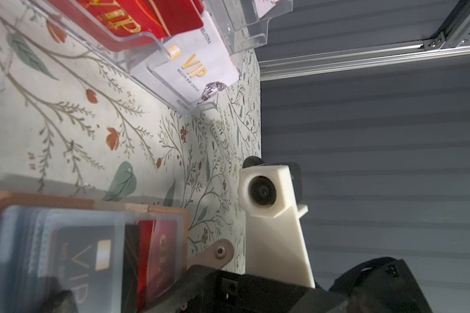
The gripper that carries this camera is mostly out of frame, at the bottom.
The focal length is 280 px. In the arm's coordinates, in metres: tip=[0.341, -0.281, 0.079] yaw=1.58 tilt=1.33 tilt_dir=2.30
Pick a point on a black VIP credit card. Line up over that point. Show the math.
Black VIP credit card: pixel (90, 263)
Where the gripper would land: (89, 296)
Offset right in the picture: about -0.001 m
Offset up in the picture: about 0.011 m
Picture right, in the arm's axes = (cos(yaw), sin(yaw)) = (cos(1.58), sin(1.58)) = (-0.009, 1.000)
Picture up, in the arm's axes = (-sin(yaw), cos(yaw)) = (-1.000, -0.009)
Move = offset right * picture right + offset up * picture up = -0.001 * (-0.009, 1.000) + 0.011 * (-1.000, -0.009) = (-0.011, -0.001) m
Target = tip + move = (0.341, -0.281) + (-0.011, -0.001) = (0.330, -0.282) m
Length of the move = sqrt((-0.011)^2 + (-0.001)^2) = 0.011 m
Lined up before the move (within 0.02 m)? 0.011 < 0.02, so yes
